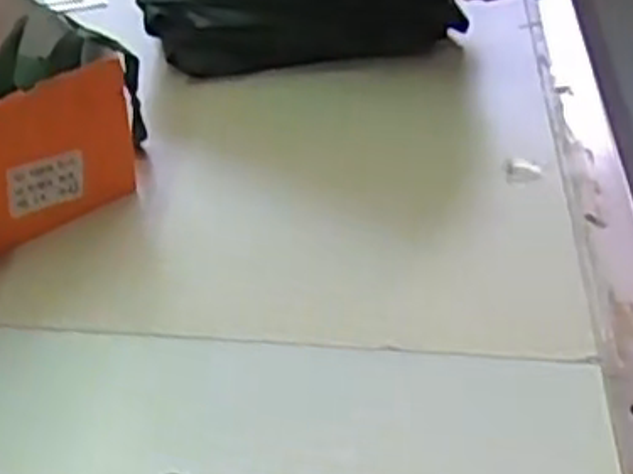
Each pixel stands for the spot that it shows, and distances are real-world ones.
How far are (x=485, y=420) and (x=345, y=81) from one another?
0.42m

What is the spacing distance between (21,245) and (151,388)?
7.12 inches

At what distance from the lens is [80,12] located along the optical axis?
1.05 m

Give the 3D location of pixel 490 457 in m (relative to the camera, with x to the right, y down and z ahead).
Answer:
(0.098, 0.125, 0.597)

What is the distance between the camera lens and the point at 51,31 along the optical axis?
77.9 centimetres

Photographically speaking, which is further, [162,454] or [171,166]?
[171,166]

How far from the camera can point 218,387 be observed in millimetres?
623

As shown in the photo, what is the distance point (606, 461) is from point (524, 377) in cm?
7.2

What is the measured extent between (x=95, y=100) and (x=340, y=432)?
28.9 centimetres

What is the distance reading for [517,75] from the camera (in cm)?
103.4

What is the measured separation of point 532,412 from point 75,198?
0.35m

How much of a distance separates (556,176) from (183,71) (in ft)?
1.11

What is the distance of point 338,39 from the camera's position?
3.123ft

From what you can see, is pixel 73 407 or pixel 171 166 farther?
pixel 171 166

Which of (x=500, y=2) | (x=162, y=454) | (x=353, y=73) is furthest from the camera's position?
(x=500, y=2)

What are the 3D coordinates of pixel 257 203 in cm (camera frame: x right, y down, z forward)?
(-4.4, -2.5, 76.1)

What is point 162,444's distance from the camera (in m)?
0.59

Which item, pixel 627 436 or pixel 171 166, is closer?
pixel 627 436

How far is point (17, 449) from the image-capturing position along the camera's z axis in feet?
1.90

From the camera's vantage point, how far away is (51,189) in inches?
28.52

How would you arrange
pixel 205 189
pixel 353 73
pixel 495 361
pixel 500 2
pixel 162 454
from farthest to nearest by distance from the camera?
pixel 500 2 > pixel 353 73 > pixel 205 189 > pixel 495 361 > pixel 162 454

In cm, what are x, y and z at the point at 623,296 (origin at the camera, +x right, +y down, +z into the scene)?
(20.8, 4.0, 71.9)

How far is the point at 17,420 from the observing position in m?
0.60
